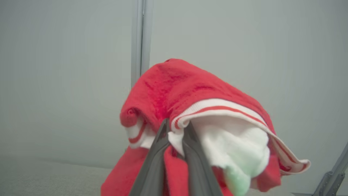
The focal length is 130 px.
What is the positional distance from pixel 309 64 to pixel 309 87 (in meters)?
0.089

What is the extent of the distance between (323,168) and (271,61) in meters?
0.593

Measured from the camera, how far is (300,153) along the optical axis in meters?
0.589

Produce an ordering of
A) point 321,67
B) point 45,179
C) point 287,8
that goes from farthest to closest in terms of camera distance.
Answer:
point 321,67
point 287,8
point 45,179

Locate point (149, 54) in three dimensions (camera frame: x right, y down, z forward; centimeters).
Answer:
(-9.4, -20.5, 50.9)

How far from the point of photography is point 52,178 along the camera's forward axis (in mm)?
282

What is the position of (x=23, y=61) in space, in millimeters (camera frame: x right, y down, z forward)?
(-618, -193, 520)

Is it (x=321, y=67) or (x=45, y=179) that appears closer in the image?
(x=45, y=179)

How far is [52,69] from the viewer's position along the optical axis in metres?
0.528

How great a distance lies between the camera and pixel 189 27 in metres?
0.473

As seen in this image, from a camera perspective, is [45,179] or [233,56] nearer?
[45,179]

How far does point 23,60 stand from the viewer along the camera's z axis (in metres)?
0.519

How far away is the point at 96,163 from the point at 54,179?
40.4 centimetres

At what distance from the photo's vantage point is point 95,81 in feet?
1.766

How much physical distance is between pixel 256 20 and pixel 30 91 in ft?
3.090

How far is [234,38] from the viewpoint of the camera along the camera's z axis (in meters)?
0.476

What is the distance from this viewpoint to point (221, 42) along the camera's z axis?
482 mm

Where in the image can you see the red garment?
(190, 87)
